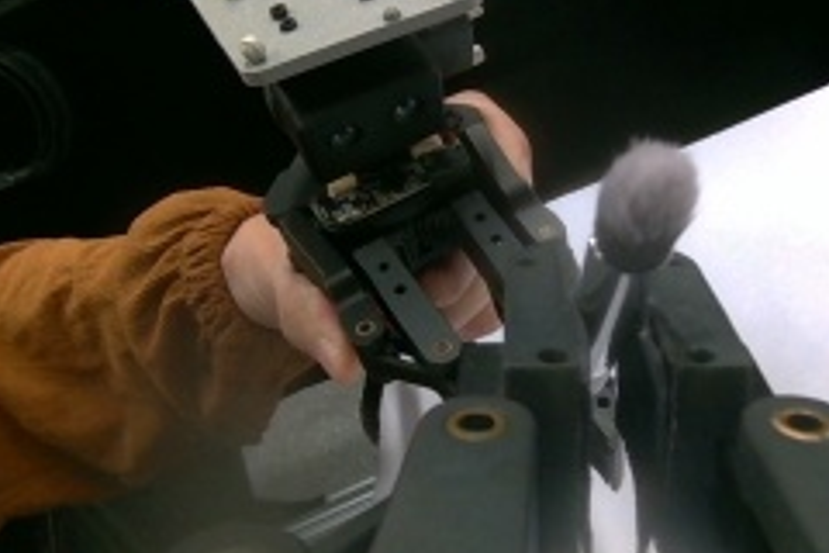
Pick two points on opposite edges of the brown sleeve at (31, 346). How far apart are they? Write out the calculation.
Real size ≈ 13.1 cm
Edge pixels: (9, 245), (66, 502)
Size in the image = √((66 − 9)² + (502 − 245)²) = 263 px
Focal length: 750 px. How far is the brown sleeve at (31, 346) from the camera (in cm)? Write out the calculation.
Distance = focal length × real size / size in the image = 750 × 13.1 / 263 = 37.4 cm
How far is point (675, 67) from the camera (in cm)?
84.7
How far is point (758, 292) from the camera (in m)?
0.346
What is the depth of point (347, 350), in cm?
20.5
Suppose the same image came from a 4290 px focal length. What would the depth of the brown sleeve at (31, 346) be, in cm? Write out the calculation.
Distance = focal length × real size / size in the image = 4290 × 13.1 / 263 = 213.7 cm
